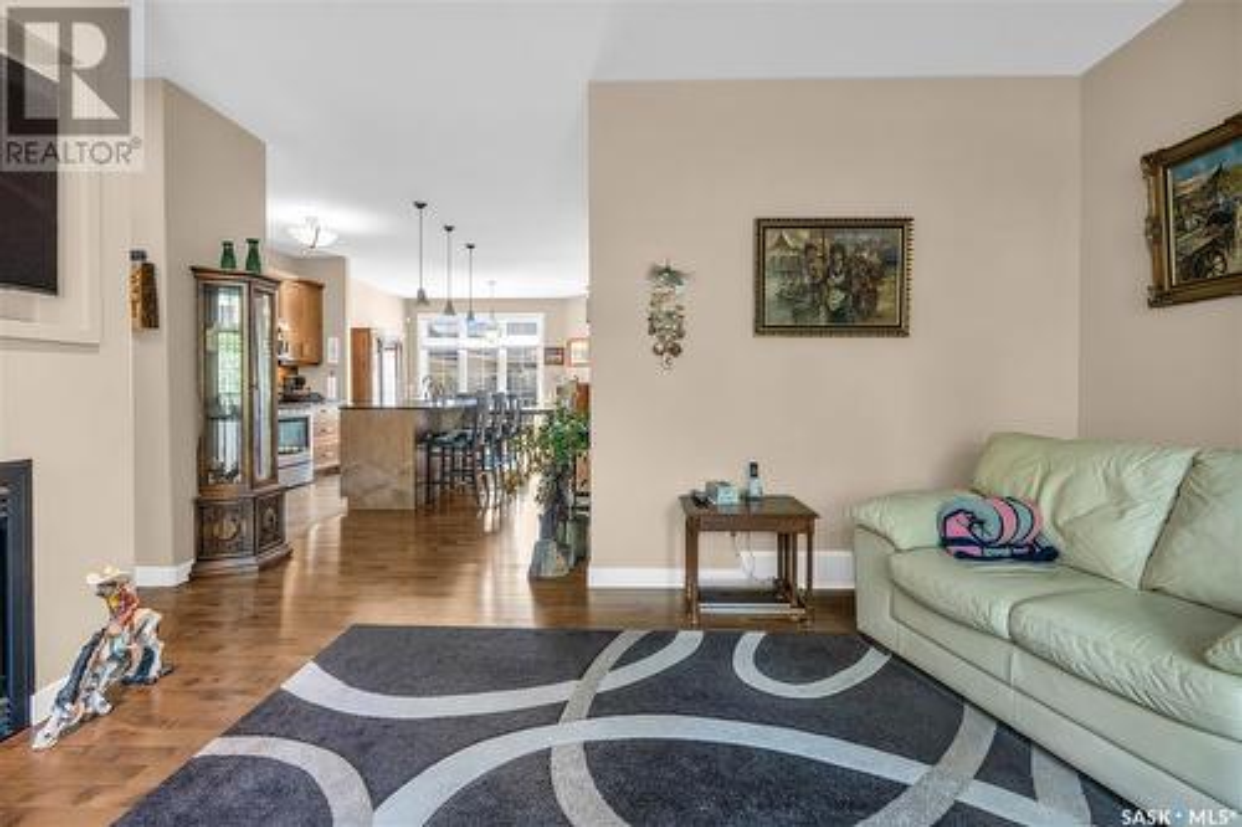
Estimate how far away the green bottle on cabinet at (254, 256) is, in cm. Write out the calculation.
Opposite edges: (253, 237), (253, 273)
Real size ≈ 23.0 cm
Size in pixels = 273 - 237 = 36 px
Focal length ≈ 610 px
Depth = focal length × real size / size in pixels = 610 × 23.0 / 36 = 389.7 cm
